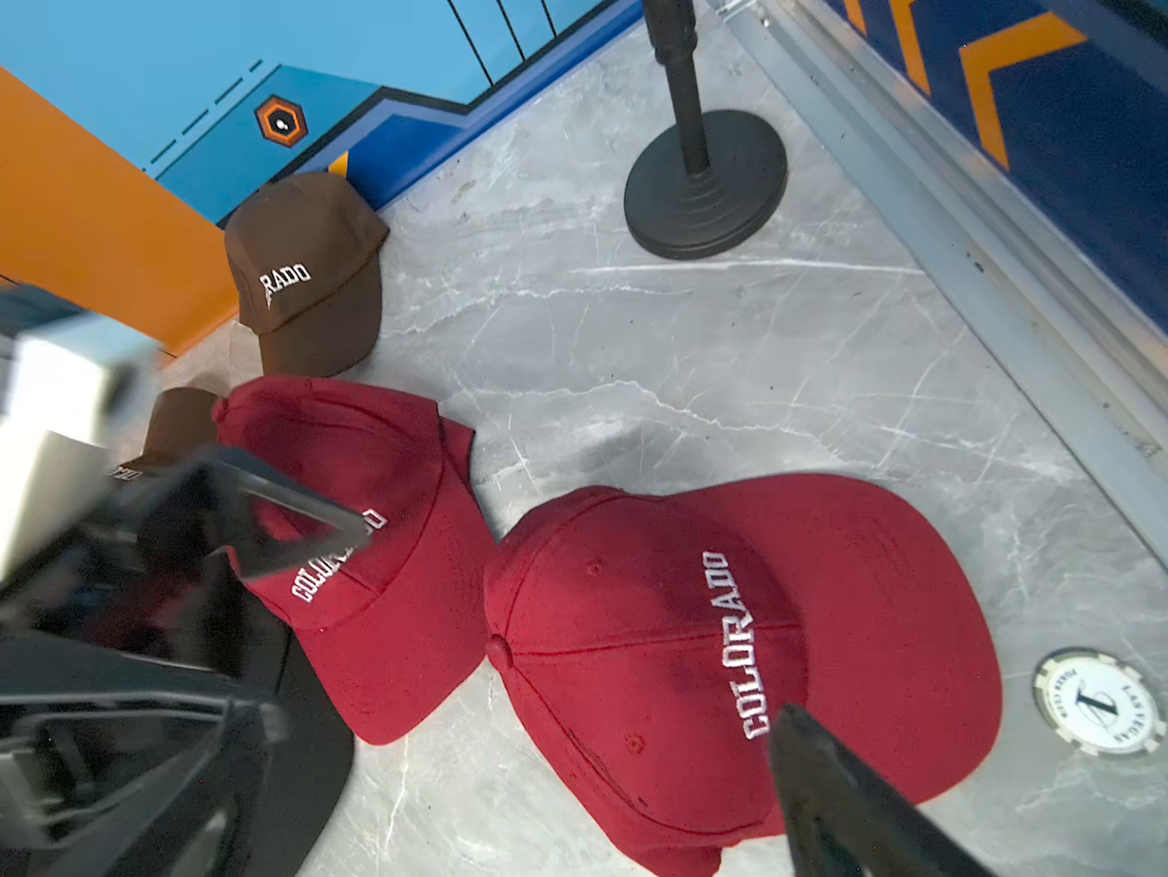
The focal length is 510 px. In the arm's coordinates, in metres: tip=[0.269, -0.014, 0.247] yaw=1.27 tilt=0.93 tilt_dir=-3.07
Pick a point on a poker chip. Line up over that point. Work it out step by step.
Poker chip: at (1098, 701)
Going straight down, the gripper lands at: (666, 695)
Error right in the image ≈ 0.168 m
Error up in the image ≈ -0.001 m
Image right, in the arm's axes = (cos(yaw), sin(yaw)) = (cos(1.27), sin(1.27)) = (0.296, 0.955)
Image up, in the arm's axes = (-sin(yaw), cos(yaw)) = (-0.955, 0.296)
Move = error right * image right + error up * image up = 0.168 * (0.296, 0.955) + (-0.001) * (-0.955, 0.296) = (0.051, 0.160) m
Target = tip + move = (0.269, -0.014) + (0.051, 0.160) = (0.320, 0.146) m
Length of the move = sqrt(0.051^2 + 0.160^2) = 0.168 m
Already lined up (within 0.02 m)? 0.168 >= 0.02, so no
